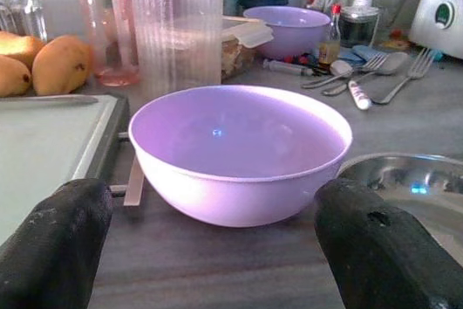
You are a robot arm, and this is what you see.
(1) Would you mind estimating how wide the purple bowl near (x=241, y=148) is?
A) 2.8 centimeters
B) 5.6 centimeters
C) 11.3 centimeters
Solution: C
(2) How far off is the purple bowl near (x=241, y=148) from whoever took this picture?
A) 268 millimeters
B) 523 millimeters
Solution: A
